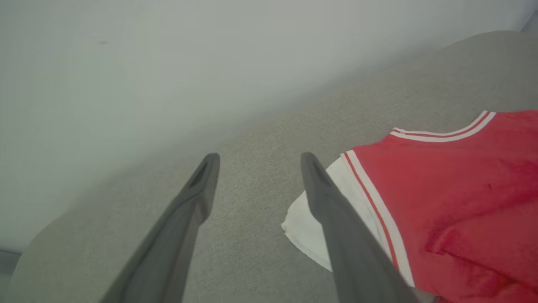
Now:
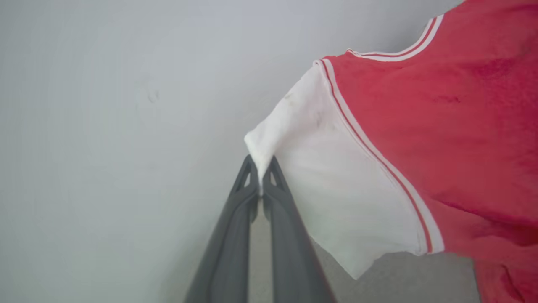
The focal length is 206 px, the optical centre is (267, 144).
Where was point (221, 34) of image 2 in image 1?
out of view
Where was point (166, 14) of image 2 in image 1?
out of view
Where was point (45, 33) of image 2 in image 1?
out of view
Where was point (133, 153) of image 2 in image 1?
[83, 41]
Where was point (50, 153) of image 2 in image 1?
out of view
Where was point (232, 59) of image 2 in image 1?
out of view
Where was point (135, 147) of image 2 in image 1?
[88, 34]
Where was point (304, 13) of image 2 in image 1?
out of view
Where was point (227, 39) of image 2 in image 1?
out of view
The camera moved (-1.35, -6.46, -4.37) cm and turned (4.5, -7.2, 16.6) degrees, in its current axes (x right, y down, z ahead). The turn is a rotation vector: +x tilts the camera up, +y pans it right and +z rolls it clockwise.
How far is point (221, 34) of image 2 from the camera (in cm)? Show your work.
In image 1: out of view, so can't triangulate
Depth ≈ 34.1 cm
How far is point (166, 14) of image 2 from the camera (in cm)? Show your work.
In image 1: out of view, so can't triangulate
Depth ≈ 29.4 cm
